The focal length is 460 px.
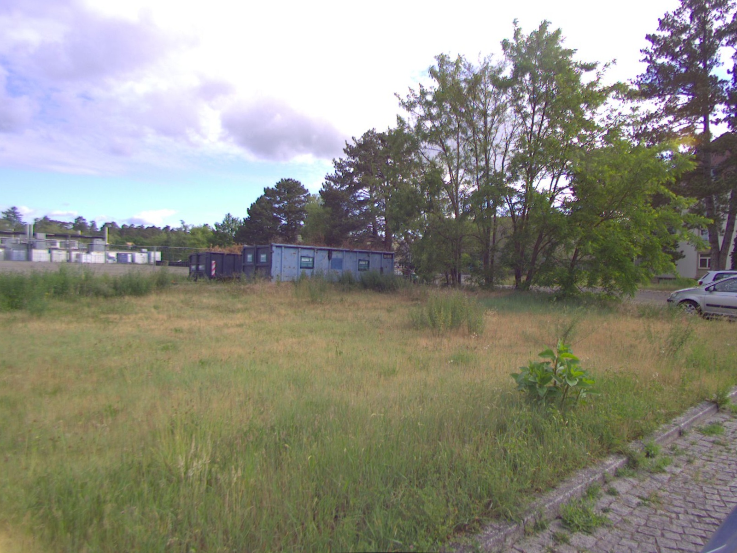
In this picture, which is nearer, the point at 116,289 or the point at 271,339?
the point at 271,339

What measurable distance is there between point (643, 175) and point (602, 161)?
2.16 m

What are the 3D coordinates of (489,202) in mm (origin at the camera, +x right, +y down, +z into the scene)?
(5020, -2955, 18693)

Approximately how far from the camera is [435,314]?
9.54m

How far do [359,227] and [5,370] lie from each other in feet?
159

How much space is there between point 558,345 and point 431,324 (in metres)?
2.58

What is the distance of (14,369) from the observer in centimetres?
604

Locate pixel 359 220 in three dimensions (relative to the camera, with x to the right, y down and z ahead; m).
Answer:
(-0.94, -6.40, 54.33)

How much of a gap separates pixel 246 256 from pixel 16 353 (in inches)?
506

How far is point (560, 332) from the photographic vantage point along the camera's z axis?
8703 mm

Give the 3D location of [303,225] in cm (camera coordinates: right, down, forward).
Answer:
(-1056, -809, 7594)

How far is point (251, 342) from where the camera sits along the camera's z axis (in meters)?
8.10

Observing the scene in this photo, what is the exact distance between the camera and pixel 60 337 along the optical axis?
7.84 metres

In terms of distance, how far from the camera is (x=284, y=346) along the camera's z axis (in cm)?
770

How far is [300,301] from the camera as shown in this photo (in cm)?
1356

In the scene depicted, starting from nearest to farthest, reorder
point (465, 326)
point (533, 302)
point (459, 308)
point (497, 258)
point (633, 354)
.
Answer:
point (633, 354)
point (465, 326)
point (459, 308)
point (533, 302)
point (497, 258)

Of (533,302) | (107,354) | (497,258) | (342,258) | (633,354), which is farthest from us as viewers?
(342,258)

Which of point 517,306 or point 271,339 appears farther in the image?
point 517,306

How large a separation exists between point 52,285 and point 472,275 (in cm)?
1353

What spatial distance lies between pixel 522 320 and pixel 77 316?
10.2 meters

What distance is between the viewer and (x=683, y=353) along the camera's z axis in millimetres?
7171

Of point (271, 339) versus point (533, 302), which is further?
point (533, 302)

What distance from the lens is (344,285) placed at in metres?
17.4
